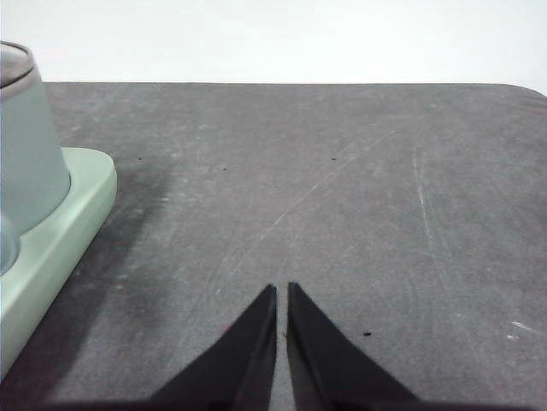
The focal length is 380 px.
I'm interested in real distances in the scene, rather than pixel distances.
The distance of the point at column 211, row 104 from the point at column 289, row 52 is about 17.2 cm.
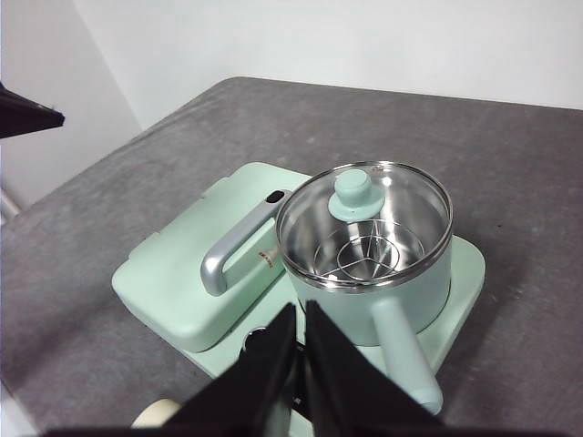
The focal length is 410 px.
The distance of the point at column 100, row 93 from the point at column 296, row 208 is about 139.3 cm.
